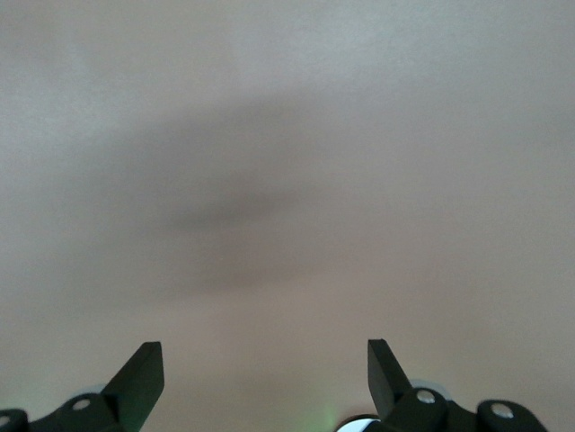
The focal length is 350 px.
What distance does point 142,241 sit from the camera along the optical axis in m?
0.56

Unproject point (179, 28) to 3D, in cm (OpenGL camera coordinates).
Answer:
(-14.2, 24.2, -44.3)

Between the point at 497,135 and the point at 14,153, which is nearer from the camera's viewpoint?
the point at 497,135

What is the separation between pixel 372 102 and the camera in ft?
1.53

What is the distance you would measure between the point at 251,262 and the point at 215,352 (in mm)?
207

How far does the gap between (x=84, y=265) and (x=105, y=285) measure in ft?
0.16

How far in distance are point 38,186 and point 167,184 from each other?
0.21 m

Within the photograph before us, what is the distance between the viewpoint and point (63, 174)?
527 millimetres

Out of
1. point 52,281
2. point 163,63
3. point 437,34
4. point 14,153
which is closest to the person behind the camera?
point 437,34

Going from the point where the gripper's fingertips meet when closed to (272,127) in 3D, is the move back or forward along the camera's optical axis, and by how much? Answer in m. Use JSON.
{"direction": "forward", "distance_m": 0.321}

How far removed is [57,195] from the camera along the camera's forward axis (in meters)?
0.54

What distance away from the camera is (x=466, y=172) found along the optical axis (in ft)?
1.62

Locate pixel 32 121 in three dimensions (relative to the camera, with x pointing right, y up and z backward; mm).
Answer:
(-371, 139, -498)

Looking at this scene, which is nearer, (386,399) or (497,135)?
(386,399)

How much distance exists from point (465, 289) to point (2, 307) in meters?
0.81

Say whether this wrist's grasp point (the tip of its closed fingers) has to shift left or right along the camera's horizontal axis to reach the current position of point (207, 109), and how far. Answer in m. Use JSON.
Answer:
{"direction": "left", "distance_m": 0.103}

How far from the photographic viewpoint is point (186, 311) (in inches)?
24.10

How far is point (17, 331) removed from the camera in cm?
64.6

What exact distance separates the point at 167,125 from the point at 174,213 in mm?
135

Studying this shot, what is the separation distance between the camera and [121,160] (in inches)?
20.24

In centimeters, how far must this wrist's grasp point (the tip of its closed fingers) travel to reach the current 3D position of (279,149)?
36.7

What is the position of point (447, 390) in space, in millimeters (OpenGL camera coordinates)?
(300, -327, -653)

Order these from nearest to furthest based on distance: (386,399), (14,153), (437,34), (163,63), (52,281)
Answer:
(386,399) → (437,34) → (163,63) → (14,153) → (52,281)

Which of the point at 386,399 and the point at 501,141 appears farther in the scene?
the point at 501,141

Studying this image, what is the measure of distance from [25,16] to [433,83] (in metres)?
0.54

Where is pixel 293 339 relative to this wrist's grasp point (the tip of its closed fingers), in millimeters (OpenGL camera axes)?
(17, -160, -461)

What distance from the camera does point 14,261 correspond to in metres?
0.59
